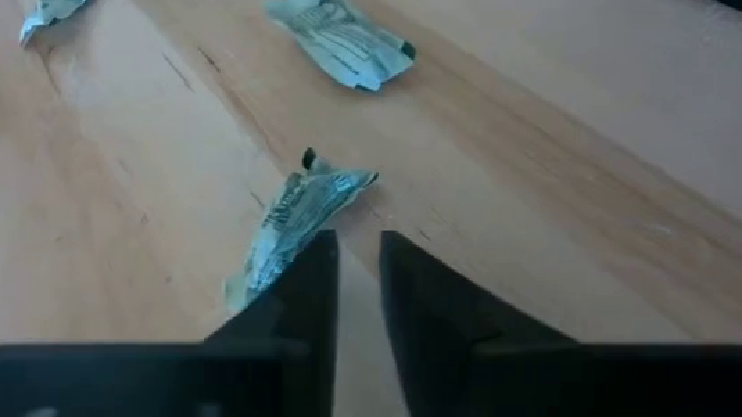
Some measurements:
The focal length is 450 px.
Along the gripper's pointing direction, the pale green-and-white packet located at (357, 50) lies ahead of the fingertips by 5.3 centimeters.
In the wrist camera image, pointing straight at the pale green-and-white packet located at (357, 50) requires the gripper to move up.
